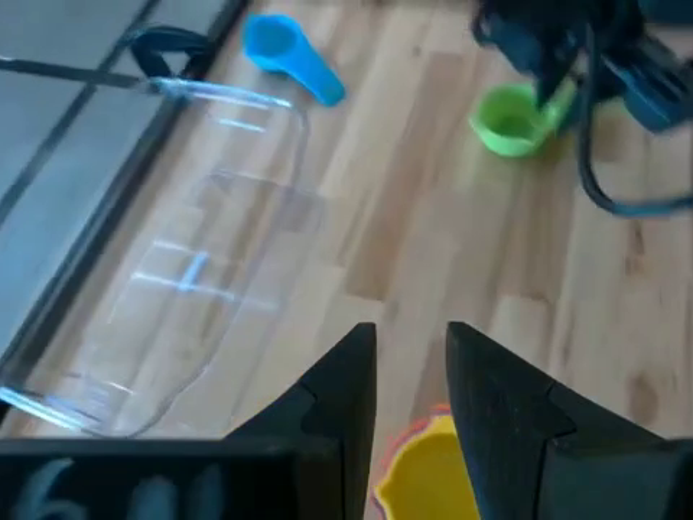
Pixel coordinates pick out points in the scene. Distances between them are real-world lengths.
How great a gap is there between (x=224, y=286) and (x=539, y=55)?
11.82 inches

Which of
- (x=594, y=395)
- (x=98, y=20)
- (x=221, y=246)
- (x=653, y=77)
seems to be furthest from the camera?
(x=98, y=20)

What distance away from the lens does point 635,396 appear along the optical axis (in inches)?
12.26

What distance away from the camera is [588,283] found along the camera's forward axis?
0.354m

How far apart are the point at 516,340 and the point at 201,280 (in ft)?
0.889

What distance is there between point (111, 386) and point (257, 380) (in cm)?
12.5

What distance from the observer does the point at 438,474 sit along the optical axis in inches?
10.80

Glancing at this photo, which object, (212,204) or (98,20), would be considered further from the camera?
(98,20)

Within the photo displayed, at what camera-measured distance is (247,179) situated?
465mm

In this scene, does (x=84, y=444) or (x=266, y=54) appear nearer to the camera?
(x=84, y=444)

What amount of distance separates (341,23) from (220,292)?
34.7 centimetres

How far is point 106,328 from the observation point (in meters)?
0.419

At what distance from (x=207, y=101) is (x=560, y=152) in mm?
374

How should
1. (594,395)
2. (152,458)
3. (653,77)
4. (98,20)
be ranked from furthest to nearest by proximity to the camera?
(98,20), (594,395), (653,77), (152,458)

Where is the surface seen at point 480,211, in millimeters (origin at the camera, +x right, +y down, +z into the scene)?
(116, -42, 401)

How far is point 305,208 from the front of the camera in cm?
43.7

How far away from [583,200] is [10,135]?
7.031ft

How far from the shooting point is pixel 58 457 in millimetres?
36

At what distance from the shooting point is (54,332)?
0.425 metres

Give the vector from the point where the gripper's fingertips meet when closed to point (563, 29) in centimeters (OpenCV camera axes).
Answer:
(10.6, -15.0, 14.7)

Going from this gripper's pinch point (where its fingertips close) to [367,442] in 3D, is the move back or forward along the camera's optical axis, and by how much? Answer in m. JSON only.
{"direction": "back", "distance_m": 0.030}

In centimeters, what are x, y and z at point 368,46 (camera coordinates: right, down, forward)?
(2.5, -23.6, 51.9)

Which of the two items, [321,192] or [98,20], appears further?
[98,20]

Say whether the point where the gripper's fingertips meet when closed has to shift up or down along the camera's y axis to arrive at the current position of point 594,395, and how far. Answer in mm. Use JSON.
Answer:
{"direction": "down", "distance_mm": 75}

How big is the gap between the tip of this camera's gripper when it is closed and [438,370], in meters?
0.252

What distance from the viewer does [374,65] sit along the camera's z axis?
504 mm

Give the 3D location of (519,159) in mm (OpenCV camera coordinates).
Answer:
(157, -91, 417)
